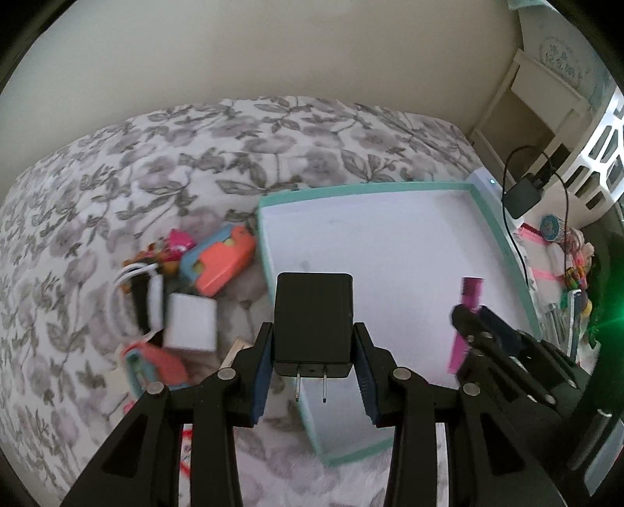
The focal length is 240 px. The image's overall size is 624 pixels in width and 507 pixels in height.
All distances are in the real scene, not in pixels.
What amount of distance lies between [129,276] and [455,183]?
0.361 metres

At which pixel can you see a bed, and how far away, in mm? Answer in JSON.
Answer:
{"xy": [164, 156], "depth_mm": 263}

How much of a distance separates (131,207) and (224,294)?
0.573 feet

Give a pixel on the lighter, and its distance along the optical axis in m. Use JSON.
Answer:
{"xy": [472, 293], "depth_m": 0.146}

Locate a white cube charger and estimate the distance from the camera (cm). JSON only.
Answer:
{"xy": [190, 327], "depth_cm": 15.9}

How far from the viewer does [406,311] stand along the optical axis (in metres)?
0.210

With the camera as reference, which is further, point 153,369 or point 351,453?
point 351,453

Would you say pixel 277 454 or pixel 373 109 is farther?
pixel 373 109

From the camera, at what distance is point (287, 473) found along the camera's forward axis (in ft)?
0.470

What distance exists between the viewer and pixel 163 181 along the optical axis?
244mm

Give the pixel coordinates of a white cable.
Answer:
[117,296]

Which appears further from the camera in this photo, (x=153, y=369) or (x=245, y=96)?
(x=245, y=96)

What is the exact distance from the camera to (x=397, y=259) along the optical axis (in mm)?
232

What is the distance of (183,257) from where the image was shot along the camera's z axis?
17.3 centimetres

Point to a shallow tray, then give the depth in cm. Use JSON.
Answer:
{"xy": [503, 242], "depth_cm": 23.9}

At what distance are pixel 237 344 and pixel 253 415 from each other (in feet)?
0.367

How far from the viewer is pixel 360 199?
248 millimetres

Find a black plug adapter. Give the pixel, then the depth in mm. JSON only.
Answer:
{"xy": [313, 320], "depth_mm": 116}

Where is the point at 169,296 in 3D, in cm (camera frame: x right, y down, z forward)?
(-10.8, 2.2, 16.0)

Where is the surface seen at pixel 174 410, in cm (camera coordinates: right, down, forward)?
(-4.7, 4.9, 6.1)

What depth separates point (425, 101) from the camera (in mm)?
388

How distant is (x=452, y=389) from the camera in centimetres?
7.0

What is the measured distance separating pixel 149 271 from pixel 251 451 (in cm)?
16.0
